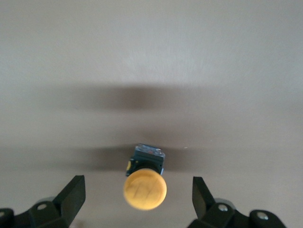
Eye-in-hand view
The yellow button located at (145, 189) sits 0.8 cm from the gripper's fingertips.
